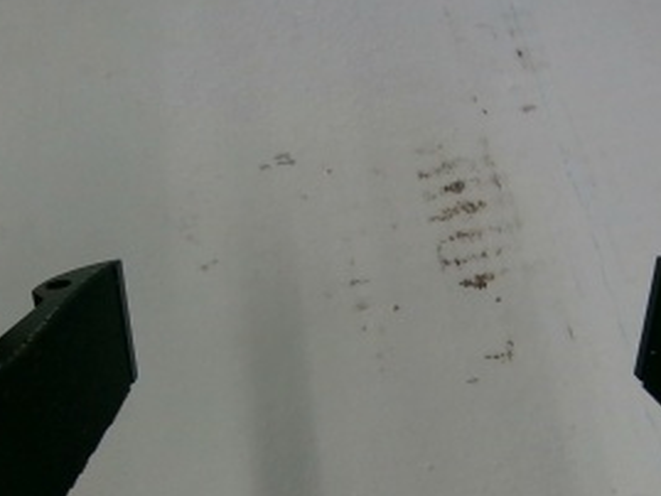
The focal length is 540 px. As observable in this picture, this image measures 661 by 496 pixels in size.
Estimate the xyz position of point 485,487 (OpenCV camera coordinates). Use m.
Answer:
(0.063, 0.098, 0.218)

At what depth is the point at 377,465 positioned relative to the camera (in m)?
0.215

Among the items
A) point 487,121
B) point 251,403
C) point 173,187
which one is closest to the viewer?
point 251,403

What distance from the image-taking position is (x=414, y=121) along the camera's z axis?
0.848 ft

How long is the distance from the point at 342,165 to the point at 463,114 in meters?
0.067

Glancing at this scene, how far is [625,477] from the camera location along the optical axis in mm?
226

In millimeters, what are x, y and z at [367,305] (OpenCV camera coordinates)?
(16, 25, 232)

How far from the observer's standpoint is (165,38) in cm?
25.4

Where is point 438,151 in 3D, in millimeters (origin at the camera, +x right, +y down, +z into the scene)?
(52, -47, 256)

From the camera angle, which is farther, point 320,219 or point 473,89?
point 473,89

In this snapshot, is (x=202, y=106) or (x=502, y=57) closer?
(x=202, y=106)

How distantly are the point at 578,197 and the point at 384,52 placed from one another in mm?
119

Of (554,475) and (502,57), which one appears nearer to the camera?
(554,475)

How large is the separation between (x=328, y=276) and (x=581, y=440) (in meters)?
0.129

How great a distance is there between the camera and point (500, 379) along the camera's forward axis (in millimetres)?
231

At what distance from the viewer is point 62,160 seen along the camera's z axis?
233mm

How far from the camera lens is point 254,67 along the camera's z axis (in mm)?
256

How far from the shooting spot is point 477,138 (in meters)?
0.260

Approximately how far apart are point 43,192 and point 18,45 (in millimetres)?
75

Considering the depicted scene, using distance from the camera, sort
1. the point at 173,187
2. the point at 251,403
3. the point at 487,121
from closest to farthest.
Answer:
the point at 251,403 < the point at 173,187 < the point at 487,121

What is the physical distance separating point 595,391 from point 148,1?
27.7 centimetres

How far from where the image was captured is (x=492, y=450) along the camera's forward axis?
0.729 feet

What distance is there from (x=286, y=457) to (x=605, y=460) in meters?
0.136
